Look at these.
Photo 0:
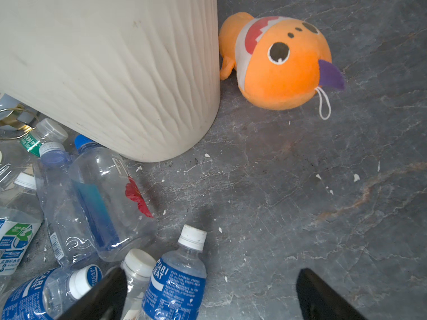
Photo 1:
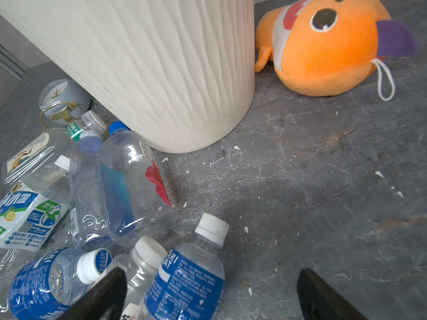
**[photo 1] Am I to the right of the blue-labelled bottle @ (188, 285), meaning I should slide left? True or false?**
true

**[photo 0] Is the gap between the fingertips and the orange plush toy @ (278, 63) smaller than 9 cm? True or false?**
false

